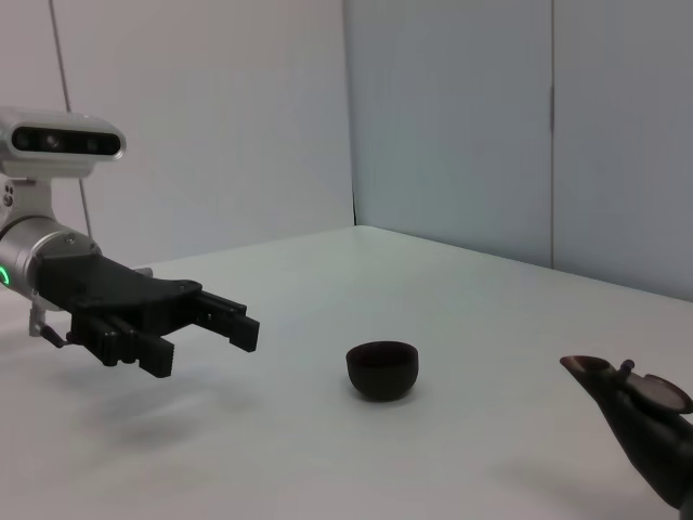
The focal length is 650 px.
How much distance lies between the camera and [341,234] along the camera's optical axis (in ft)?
3.296

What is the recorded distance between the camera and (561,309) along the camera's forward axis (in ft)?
2.035

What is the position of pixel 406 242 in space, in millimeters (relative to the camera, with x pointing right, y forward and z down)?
(75, 931, -28)

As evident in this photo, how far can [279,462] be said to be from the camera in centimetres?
38.9

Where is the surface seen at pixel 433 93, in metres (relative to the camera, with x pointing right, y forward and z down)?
(0.104, 0.859, -0.219)

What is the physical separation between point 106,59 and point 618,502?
73.7cm

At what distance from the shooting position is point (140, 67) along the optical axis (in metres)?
0.827

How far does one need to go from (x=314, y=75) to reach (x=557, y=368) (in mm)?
624

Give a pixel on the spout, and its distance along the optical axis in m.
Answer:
(595, 369), 0.265 m

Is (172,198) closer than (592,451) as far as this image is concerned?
No

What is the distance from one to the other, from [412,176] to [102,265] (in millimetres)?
559

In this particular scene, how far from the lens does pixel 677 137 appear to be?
608 millimetres

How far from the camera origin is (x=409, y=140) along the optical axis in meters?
0.918

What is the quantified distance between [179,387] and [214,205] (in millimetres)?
461

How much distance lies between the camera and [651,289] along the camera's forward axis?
667mm

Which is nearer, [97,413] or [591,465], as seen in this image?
[591,465]

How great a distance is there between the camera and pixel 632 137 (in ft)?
2.120

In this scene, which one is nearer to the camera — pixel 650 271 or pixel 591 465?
pixel 591 465
